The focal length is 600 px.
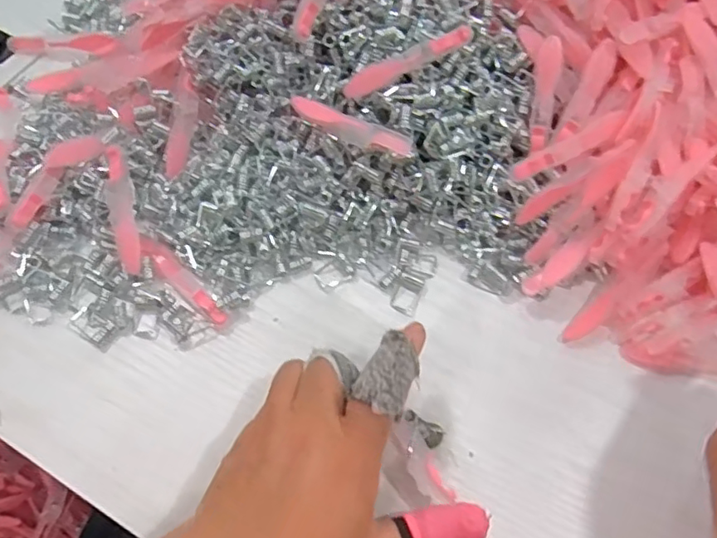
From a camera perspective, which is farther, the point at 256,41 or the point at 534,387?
the point at 256,41

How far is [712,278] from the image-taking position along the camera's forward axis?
338 millimetres

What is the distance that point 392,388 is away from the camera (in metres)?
0.261

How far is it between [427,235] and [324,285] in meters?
0.070

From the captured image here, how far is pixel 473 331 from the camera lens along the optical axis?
342 millimetres

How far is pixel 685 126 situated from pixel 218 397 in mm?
308

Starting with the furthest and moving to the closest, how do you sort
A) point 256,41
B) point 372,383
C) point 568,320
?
point 256,41 → point 568,320 → point 372,383

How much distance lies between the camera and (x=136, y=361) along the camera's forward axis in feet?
1.083

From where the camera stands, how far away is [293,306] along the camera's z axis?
348 millimetres

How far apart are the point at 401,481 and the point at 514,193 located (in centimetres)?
17.7

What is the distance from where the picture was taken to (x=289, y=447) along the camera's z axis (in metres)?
0.256

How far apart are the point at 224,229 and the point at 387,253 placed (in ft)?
0.316

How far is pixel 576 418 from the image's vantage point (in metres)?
0.321

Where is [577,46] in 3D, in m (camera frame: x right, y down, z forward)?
(0.132, -0.134, 0.363)

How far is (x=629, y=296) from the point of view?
0.337 metres

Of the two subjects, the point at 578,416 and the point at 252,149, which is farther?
the point at 252,149

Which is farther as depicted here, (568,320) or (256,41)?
(256,41)

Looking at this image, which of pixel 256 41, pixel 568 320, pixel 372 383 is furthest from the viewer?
pixel 256 41

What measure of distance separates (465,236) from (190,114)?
18.8 centimetres

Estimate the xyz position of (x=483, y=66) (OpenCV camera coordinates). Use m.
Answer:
(0.076, -0.123, 0.365)

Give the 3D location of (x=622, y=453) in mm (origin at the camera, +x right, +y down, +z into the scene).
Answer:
(137, 96, 312)

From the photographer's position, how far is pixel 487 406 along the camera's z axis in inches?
12.74

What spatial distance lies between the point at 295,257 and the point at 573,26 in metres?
0.223
